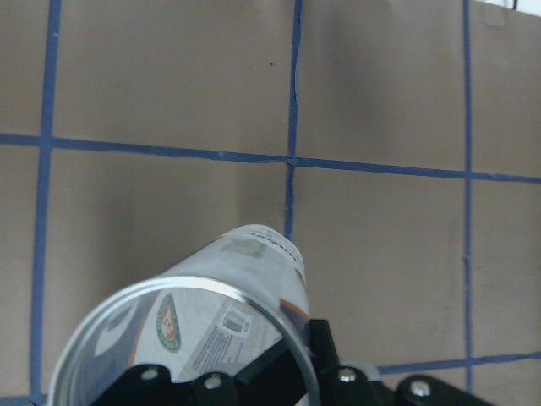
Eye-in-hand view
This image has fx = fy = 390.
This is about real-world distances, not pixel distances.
est. distance the spot at pixel [379, 253] to the spot at pixel [232, 142]:
21.7 centimeters
lens-to-spot at pixel [40, 189] distance:
37.0 centimeters
the spot at pixel [379, 253] range from camera:
46.7 centimeters
range to the spot at pixel [232, 142]:
42.2 centimeters
the spot at pixel [525, 309] observed depth:
52.5 centimeters
real distance the spot at pixel [172, 325] to the spot at pixel [111, 118]:
24.9 centimeters
farther from camera (the spot at pixel [44, 332] vs the spot at pixel [172, 325]):
the spot at pixel [44, 332]
